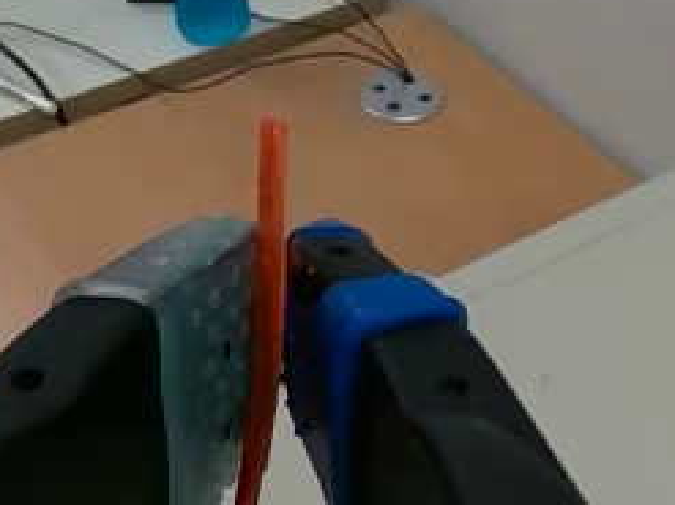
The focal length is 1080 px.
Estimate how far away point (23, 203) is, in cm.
83.6
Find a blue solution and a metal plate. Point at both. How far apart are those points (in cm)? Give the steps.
Blue solution: at (211, 9), depth: about 96.8 cm
Metal plate: at (394, 99), depth: about 93.4 cm
Difference across the image: about 18.6 cm
Depth difference = 96.8 - 93.4 = 3.4 cm
Total distance = sqrt(difference across the image^2 + depth difference^2) = sqrt(18.6^2 + 3.4^2) = 18.9 cm
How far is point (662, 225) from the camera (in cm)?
50.7
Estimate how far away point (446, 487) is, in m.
0.077
